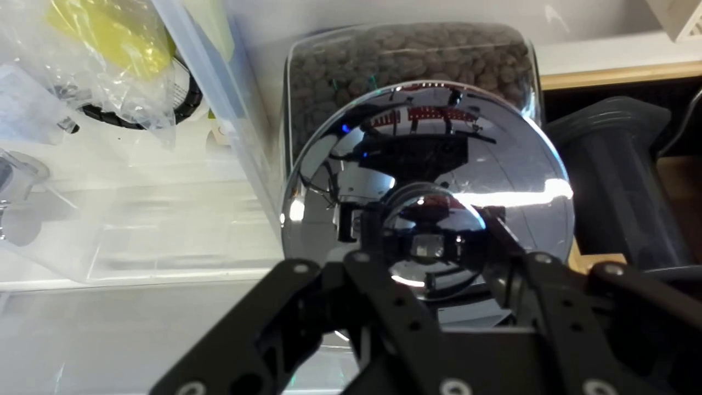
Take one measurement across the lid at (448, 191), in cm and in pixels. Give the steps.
True size ≈ 12.2 cm
Edges: (303, 149), (572, 228)
Size in pixels = √((572 − 303)² + (228 − 149)²) = 280 px
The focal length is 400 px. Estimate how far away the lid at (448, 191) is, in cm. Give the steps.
Distance = focal length × true size / size in pixels = 400 × 12.2 / 280 = 17.4 cm
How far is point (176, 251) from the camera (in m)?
0.390
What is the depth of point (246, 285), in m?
0.390
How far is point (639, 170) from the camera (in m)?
0.286
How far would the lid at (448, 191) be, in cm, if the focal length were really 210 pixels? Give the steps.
Distance = focal length × true size / size in pixels = 210 × 12.2 / 280 = 9.2 cm
